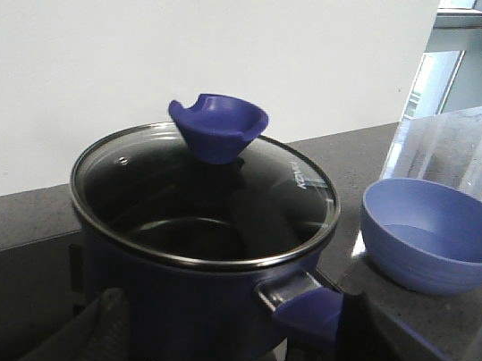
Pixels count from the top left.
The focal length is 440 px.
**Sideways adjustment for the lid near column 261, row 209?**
1.6 centimeters to the right

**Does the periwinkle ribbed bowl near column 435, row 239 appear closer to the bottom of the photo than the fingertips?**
no

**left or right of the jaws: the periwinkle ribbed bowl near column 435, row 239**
right

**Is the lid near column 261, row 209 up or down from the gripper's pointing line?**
down

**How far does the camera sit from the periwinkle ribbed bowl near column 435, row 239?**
49.6 centimeters

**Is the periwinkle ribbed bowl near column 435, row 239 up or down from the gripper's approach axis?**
down

